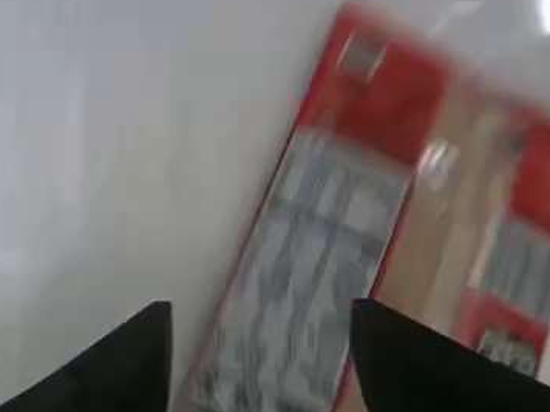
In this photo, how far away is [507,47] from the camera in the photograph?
7.63 inches

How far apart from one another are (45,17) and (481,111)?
0.133 m

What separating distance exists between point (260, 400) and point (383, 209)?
0.060 m

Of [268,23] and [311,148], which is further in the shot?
[268,23]

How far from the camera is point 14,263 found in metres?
0.121

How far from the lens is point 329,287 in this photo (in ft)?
0.423

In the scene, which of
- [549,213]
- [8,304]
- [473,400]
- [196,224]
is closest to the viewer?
[473,400]

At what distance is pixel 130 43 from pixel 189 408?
0.340ft

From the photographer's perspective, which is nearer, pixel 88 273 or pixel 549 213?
pixel 88 273

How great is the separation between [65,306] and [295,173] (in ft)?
0.228

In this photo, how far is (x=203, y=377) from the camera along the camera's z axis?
0.383ft

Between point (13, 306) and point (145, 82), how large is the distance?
0.073 m

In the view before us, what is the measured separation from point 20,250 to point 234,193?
0.200ft

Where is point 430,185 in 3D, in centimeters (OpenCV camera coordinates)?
(4.3, -0.5, 14.6)

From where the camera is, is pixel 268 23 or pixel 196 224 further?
pixel 268 23

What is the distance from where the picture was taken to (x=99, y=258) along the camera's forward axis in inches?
5.09

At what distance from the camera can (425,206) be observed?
0.144 meters

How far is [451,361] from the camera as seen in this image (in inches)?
2.89

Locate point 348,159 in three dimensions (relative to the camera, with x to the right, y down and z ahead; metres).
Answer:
(0.019, -0.012, 0.140)

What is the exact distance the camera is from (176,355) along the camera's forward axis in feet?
0.426

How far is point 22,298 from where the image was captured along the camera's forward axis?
120 millimetres

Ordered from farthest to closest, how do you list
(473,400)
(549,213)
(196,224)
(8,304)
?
(549,213) > (196,224) > (8,304) > (473,400)

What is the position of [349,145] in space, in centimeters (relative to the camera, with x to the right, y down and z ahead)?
(2.0, -1.6, 14.1)
